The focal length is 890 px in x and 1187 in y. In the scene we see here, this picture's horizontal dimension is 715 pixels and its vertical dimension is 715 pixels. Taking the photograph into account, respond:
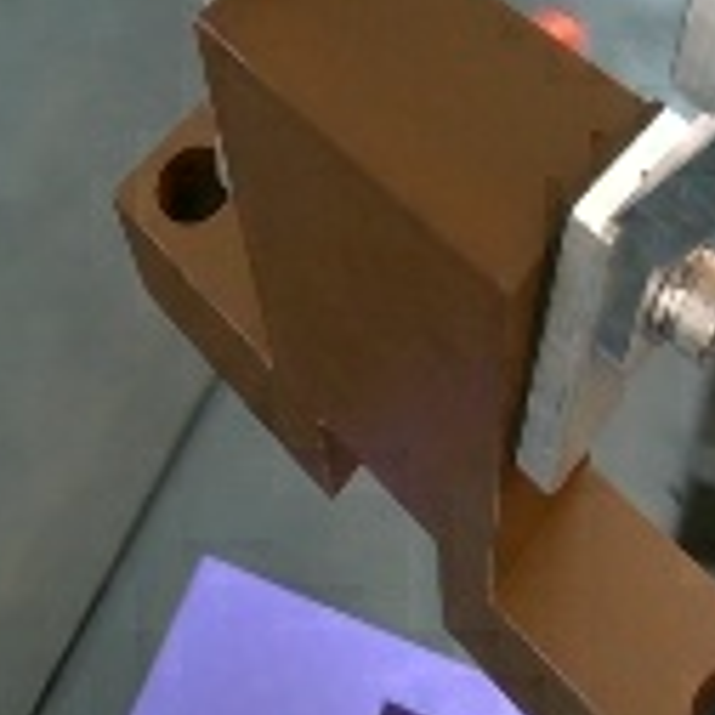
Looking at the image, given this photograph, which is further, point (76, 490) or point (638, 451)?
point (638, 451)

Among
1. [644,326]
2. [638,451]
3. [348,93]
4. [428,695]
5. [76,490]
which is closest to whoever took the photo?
[644,326]

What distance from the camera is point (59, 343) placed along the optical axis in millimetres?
471

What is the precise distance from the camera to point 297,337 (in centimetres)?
18.6

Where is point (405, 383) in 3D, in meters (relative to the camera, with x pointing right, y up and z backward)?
(0.008, -0.004, -0.158)

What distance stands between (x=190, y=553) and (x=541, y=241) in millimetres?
382

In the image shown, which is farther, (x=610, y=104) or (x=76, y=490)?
(x=76, y=490)

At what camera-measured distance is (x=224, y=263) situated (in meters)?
0.23

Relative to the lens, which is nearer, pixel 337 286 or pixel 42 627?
pixel 337 286

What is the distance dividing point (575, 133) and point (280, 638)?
0.28 meters

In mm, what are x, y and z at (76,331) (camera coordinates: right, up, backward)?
(-152, 10, -480)

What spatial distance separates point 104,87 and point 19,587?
225mm

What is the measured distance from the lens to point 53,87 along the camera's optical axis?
50.1 cm

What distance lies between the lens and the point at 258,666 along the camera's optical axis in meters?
0.38

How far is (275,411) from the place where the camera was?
228 millimetres

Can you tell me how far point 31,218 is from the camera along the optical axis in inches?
18.67

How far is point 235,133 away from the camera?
6.29 inches

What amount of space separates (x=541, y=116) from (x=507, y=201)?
1.4cm

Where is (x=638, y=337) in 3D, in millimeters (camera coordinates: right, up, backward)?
(38, 2, -122)

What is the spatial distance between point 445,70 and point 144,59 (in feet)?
1.46

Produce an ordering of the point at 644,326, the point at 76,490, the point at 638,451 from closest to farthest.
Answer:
1. the point at 644,326
2. the point at 76,490
3. the point at 638,451

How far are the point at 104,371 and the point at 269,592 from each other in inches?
6.01

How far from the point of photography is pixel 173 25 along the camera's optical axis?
571 mm
